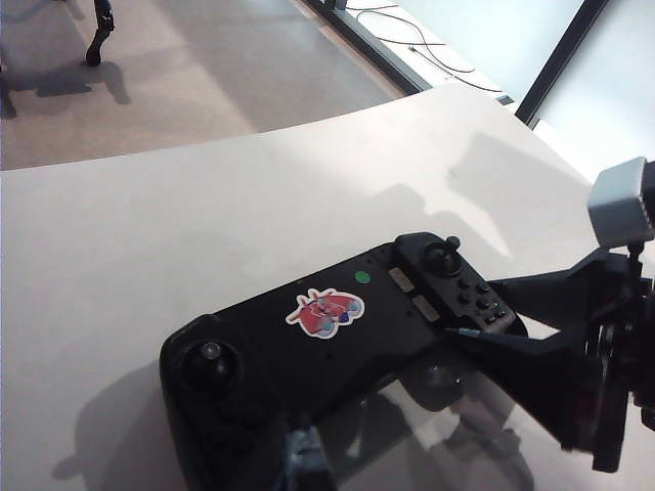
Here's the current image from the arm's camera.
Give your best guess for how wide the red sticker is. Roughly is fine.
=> I'd put it at 38 mm.
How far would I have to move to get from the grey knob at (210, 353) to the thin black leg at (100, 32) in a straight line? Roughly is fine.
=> 1506 mm or so.
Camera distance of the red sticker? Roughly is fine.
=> The red sticker sits about 293 mm away.
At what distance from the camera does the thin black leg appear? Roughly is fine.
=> 1407 mm or so.
